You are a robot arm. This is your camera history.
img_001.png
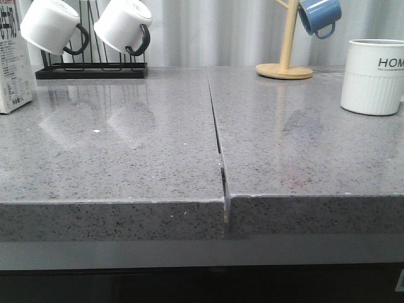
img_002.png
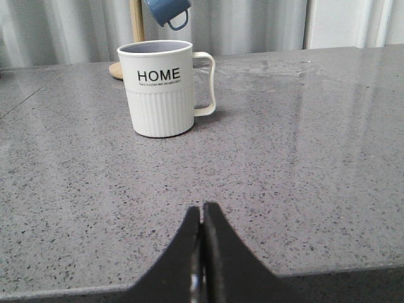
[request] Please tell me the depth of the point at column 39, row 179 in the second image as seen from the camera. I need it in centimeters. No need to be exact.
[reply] Approximately 29 centimeters
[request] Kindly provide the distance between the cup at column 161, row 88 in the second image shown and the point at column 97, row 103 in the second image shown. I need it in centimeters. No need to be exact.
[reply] Approximately 19 centimeters
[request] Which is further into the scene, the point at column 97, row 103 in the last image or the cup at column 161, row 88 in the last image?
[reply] The point at column 97, row 103 in the last image
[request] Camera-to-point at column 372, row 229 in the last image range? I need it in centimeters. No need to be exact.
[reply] Approximately 22 centimeters
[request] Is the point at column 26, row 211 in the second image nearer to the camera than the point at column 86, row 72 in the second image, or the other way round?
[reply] The point at column 26, row 211 in the second image
